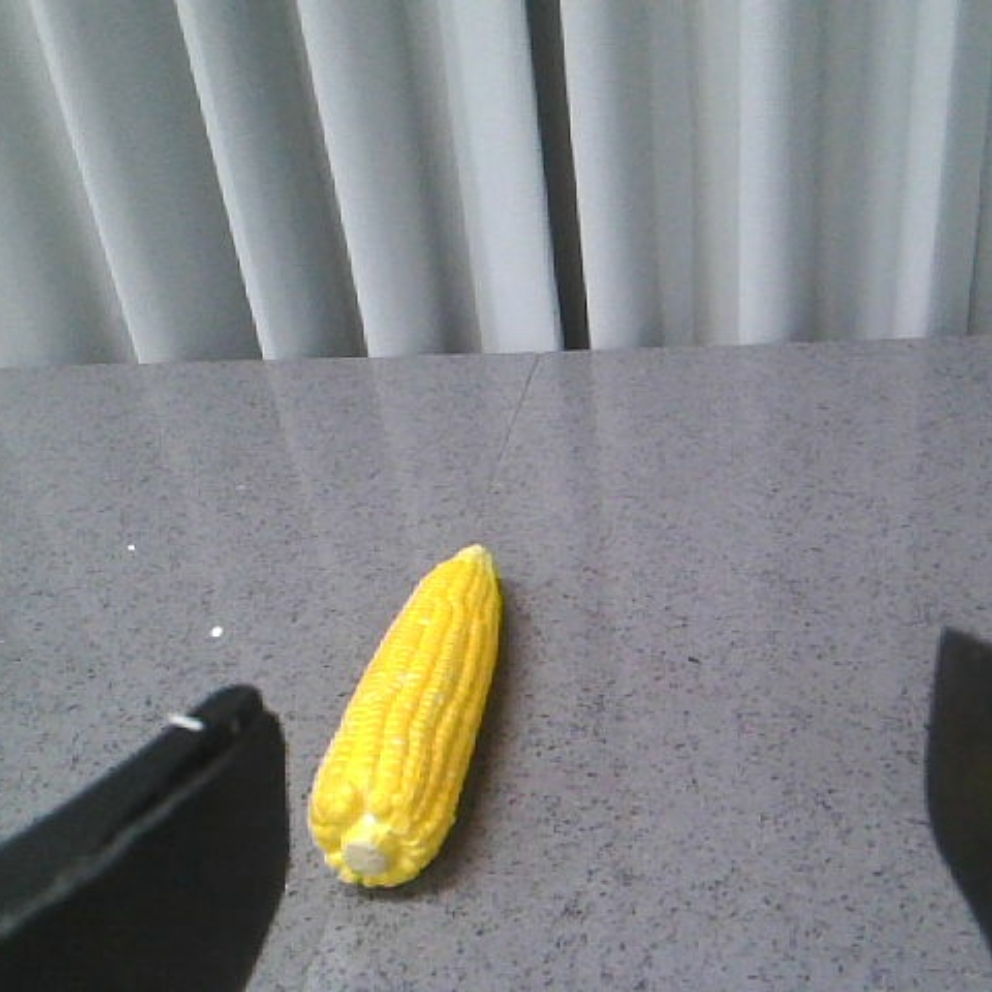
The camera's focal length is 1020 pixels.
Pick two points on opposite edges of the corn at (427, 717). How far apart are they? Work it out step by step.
Physical span ≈ 4.7 cm
Endpoints: (354, 698), (476, 731)
Span in the image = √((476 - 354)² + (731 - 698)²) = 126 px
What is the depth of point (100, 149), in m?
0.735
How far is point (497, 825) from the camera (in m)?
0.378
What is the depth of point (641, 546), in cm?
53.4
